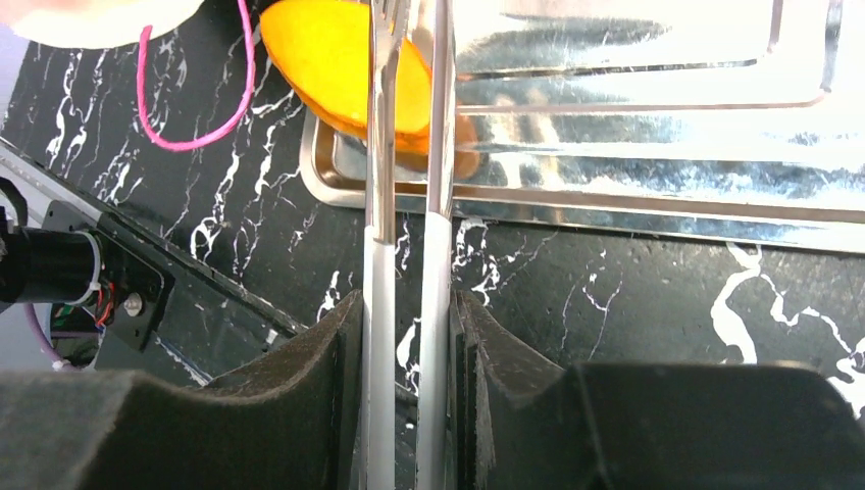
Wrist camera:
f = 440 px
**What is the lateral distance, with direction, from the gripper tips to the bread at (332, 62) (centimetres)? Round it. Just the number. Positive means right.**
-5

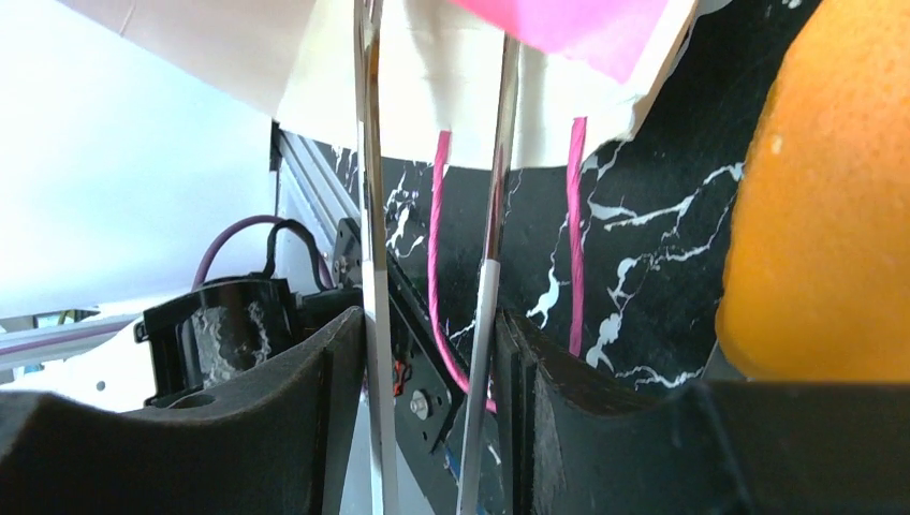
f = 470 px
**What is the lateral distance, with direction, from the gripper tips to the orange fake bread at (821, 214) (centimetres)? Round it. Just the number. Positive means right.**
7

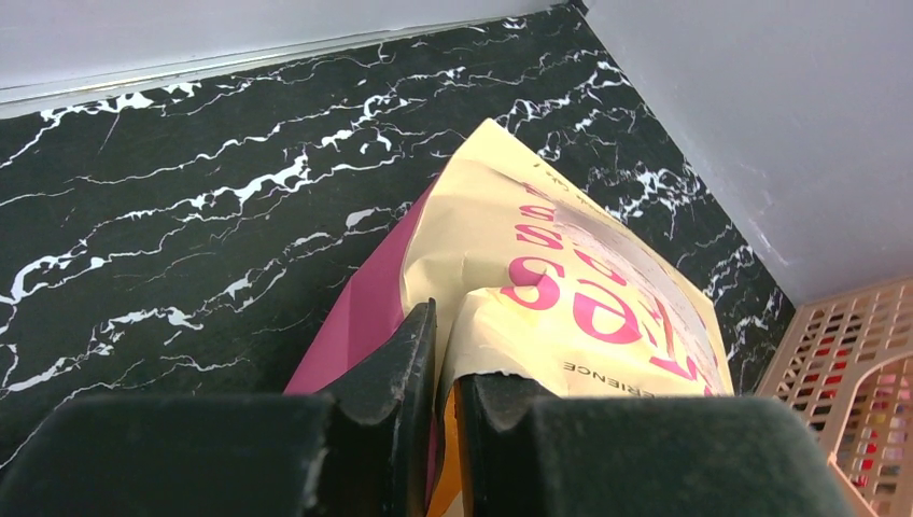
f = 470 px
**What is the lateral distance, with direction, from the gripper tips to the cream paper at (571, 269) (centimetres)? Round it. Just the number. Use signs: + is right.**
4

